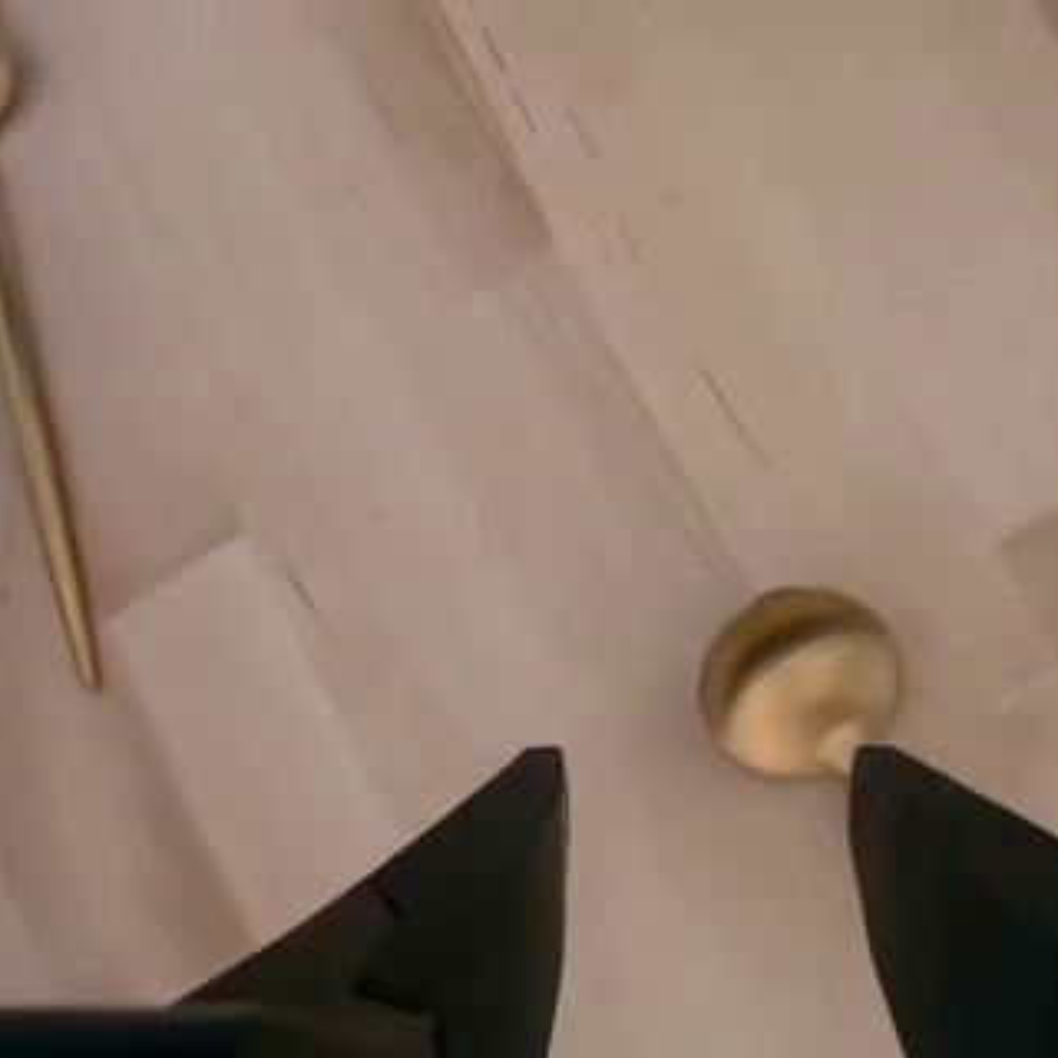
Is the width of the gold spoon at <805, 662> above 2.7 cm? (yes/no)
Yes.
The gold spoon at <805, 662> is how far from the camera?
202 mm.
